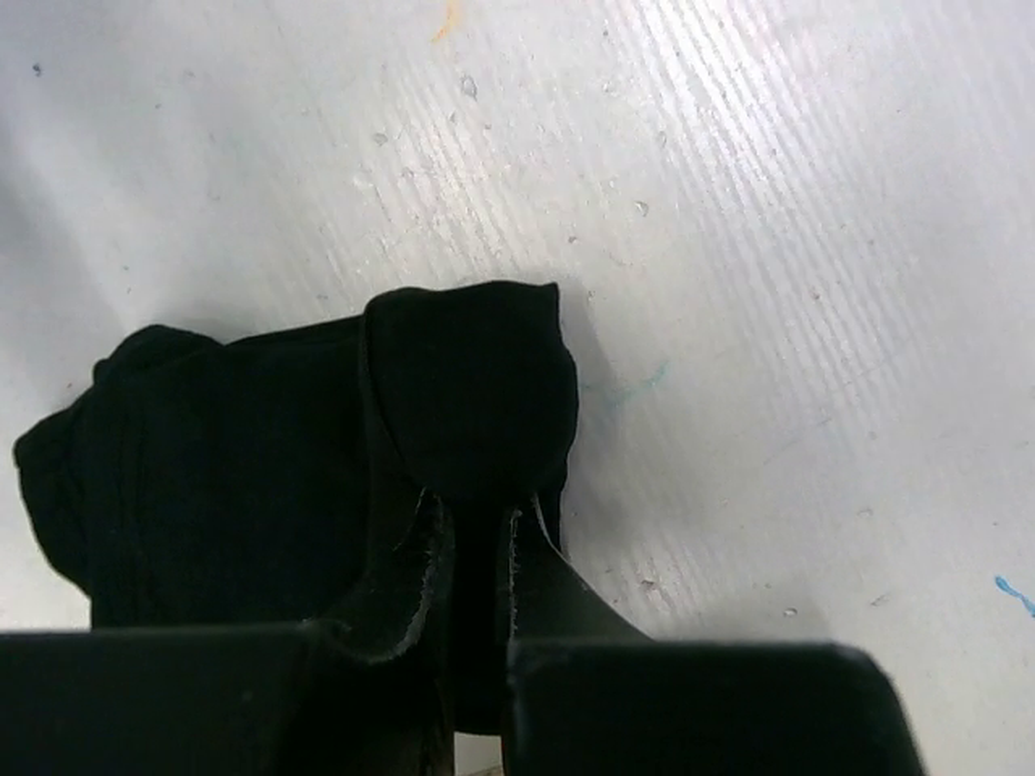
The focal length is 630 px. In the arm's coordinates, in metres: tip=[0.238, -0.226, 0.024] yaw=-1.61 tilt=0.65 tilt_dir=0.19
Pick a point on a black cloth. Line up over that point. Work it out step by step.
Black cloth: pixel (220, 484)
Going straight down, the gripper lands at: (505, 475)
Gap right in the image ≈ -0.073 m
Gap up in the image ≈ -0.002 m
Image right, in the arm's axes = (cos(yaw), sin(yaw)) = (cos(-1.61), sin(-1.61)) = (-0.039, -0.999)
Image up, in the arm's axes = (-sin(yaw), cos(yaw)) = (0.999, -0.039)
Move = gap right × image right + gap up × image up = -0.073 × (-0.039, -0.999) + (-0.002) × (0.999, -0.039) = (0.001, 0.073) m
New position = tip + move = (0.238, -0.226) + (0.001, 0.073) = (0.239, -0.153) m
Distance to move = √(0.001² + 0.073²) = 0.073 m
Lined up already (within 0.02 m)? 0.073 ≥ 0.02, so no
